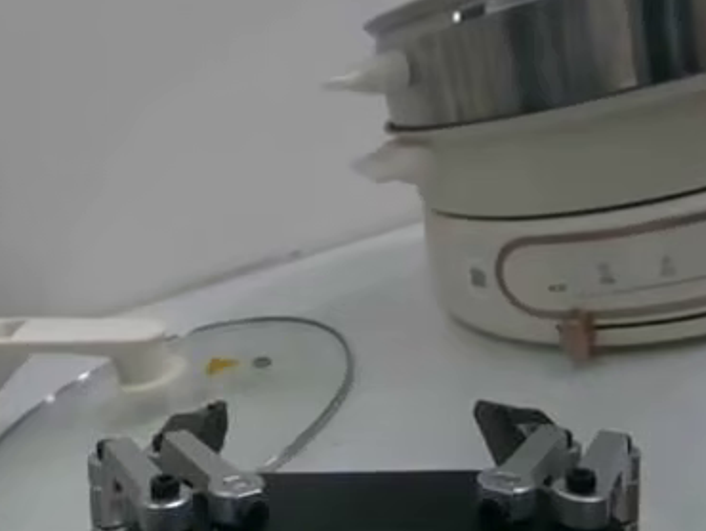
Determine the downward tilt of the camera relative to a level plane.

~18 degrees

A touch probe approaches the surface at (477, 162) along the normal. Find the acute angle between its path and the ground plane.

~1 degree

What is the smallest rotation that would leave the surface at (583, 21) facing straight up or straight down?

~87 degrees

